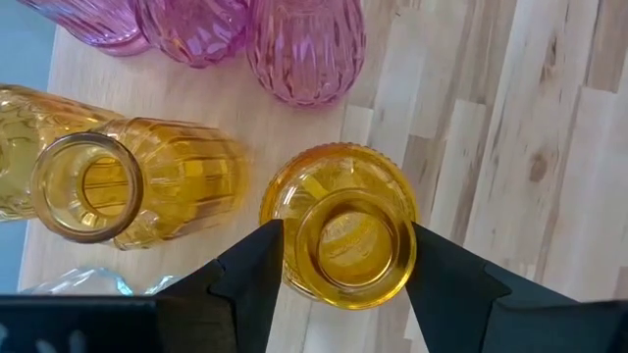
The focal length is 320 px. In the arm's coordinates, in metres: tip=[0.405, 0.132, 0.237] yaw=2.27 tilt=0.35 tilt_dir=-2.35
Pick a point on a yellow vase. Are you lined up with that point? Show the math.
Yellow vase: at (342, 230)
Where the gripper would land: (345, 234)
Gap right in the image ~ -0.002 m
Gap up in the image ~ 0.004 m
Image right, in the arm's axes = (cos(yaw), sin(yaw)) = (cos(2.27), sin(2.27)) = (-0.644, 0.765)
Image up, in the arm's axes = (-sin(yaw), cos(yaw)) = (-0.765, -0.644)
Move = gap right * image right + gap up * image up = -0.002 * (-0.644, 0.765) + 0.004 * (-0.765, -0.644) = (-0.002, -0.004) m
Goal = tip + move = (0.405, 0.132) + (-0.002, -0.004) = (0.403, 0.128) m
Distance to move = sqrt((-0.002)**2 + (-0.004)**2) = 0.004 m
Lined up (within 0.02 m)? 0.004 < 0.02, so yes
